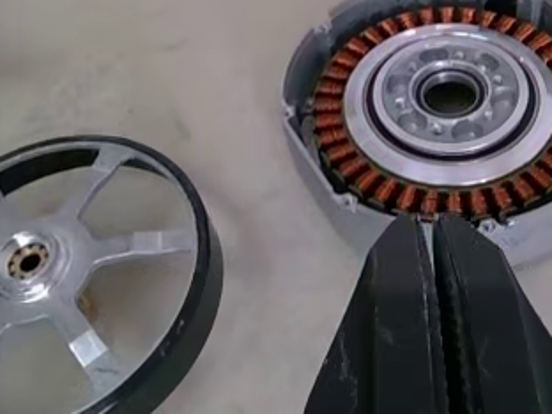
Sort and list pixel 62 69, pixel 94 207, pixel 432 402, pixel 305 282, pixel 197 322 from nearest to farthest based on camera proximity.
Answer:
pixel 432 402 → pixel 197 322 → pixel 305 282 → pixel 94 207 → pixel 62 69

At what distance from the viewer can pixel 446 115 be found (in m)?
0.177

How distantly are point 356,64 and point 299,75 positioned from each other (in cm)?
1.7

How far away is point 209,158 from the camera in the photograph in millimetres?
217

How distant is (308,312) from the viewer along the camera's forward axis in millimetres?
183

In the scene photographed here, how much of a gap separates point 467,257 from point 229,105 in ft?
0.520

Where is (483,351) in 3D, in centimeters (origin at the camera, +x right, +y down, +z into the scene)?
(2.1, 1.4, 7.0)

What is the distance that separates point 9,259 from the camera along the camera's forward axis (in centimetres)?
17.6

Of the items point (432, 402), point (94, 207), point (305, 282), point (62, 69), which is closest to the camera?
point (432, 402)

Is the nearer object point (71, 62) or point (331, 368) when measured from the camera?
point (331, 368)

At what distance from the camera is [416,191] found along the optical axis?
0.559 feet

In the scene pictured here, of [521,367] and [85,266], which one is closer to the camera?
[521,367]

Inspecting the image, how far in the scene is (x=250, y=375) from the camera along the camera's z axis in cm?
17.6

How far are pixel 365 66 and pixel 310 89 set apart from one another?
0.056ft

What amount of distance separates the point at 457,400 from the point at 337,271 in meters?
0.117

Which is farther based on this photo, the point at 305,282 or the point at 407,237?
the point at 305,282

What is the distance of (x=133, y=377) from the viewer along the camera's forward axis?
0.157 meters

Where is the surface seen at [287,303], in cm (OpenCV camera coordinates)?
(0.3, 2.4, 18.5)

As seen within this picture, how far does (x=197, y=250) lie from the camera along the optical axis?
0.564 ft

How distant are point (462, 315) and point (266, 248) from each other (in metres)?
0.125

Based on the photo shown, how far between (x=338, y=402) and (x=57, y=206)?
0.532ft

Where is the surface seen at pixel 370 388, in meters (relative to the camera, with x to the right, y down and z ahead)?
(0.009, 0.017, 0.069)

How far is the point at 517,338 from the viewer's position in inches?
2.82
